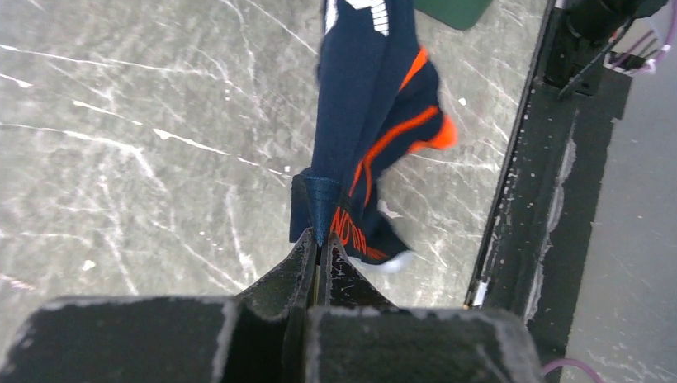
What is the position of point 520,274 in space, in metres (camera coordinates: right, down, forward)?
(0.220, 0.100, 0.426)

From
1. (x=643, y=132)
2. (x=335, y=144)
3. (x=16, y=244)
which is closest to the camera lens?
(x=335, y=144)

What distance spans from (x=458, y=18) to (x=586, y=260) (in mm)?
347

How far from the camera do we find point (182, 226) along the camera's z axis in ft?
1.400

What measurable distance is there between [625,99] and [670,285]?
24.2 cm

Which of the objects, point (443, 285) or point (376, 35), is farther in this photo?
point (443, 285)

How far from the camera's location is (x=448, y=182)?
44.7cm

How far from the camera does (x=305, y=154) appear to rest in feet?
1.474

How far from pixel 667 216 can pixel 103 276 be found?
694 millimetres

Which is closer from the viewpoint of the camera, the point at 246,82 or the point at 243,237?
the point at 243,237

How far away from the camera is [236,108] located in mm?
457

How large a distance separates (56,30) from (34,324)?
60.1 cm

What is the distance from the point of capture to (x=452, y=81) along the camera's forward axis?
1.554 ft

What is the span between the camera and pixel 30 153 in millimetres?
438

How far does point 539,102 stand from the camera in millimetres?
471

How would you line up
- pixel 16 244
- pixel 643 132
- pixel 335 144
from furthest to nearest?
pixel 643 132
pixel 16 244
pixel 335 144

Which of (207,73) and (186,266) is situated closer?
(186,266)

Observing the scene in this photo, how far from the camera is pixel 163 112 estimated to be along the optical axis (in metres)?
0.453

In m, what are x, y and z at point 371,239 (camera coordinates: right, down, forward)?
(0.040, 0.057, 0.424)

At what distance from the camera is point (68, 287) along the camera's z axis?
1.342 feet

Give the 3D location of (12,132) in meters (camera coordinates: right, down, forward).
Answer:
(-0.408, -0.074, 0.442)

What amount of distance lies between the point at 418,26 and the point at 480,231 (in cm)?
28.6

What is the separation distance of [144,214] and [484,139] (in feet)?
1.424
